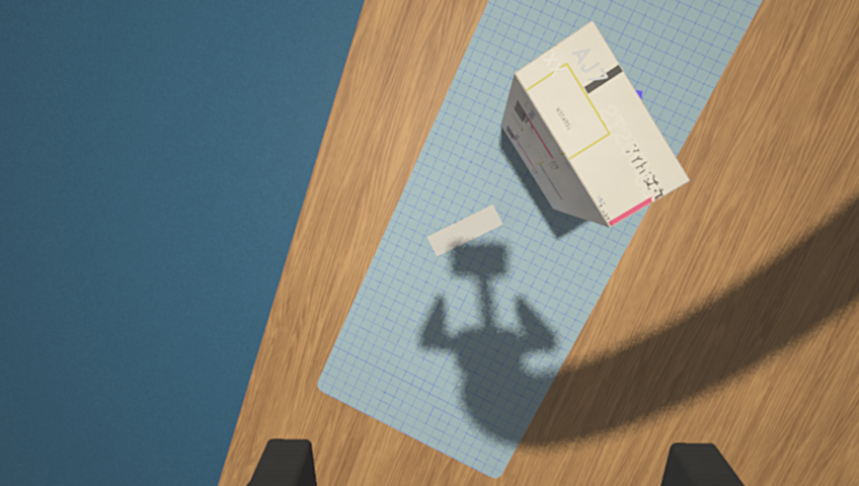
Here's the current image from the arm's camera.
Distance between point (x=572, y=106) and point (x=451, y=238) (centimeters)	26.7cm
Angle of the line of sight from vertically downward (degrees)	10°
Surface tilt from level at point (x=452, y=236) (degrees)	0°
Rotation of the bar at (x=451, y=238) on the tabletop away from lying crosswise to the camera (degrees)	27°
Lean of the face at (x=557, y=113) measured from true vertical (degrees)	90°
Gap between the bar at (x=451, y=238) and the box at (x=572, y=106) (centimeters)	5.4cm
